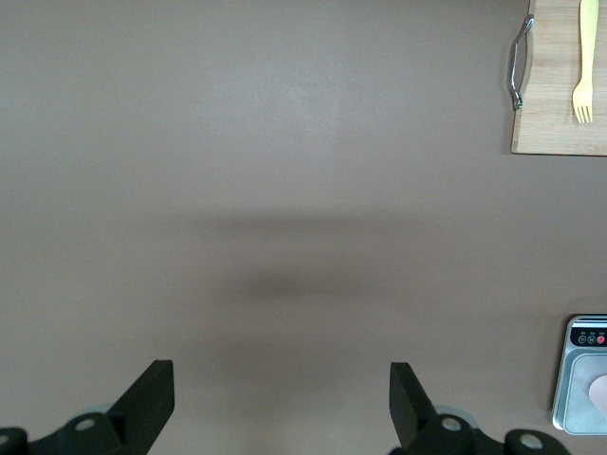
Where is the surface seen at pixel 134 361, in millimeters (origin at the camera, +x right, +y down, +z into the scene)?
(-278, 210, 588)

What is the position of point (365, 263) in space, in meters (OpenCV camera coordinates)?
(0.090, 0.049, 0.560)

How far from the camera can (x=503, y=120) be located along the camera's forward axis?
1.700ft

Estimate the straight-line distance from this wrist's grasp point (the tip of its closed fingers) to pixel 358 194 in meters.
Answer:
0.401

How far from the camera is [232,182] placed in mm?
531

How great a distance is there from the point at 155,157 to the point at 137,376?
0.355 metres

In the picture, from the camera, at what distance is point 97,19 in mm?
484

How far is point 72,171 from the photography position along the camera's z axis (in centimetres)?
52.5

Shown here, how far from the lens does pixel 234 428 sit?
618mm

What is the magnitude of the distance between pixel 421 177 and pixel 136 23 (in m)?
0.445

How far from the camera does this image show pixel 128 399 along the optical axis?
11.8 centimetres

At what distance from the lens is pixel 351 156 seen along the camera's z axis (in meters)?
0.526

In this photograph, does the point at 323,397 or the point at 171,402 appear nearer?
the point at 171,402

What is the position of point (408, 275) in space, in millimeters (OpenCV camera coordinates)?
(156, 67, 564)

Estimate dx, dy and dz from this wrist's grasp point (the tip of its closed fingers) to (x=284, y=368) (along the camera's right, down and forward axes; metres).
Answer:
(-0.026, 0.159, 0.430)

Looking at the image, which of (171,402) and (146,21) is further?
(146,21)

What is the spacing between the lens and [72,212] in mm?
537

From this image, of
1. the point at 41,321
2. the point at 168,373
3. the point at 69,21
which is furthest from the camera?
the point at 41,321

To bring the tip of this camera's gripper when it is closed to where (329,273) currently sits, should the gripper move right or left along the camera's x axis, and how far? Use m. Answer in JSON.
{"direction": "right", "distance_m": 0.046}

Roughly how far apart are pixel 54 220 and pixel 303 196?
0.369m

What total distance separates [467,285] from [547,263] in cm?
12.8

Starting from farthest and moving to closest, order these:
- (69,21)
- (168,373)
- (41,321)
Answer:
(41,321)
(69,21)
(168,373)

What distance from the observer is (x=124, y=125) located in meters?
0.513

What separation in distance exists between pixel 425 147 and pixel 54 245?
56.7 cm

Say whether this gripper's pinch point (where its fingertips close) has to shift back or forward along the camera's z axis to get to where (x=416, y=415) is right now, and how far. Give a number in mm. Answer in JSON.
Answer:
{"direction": "back", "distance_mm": 51}

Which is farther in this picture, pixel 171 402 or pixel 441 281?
pixel 441 281

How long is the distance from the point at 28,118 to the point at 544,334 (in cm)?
84.1
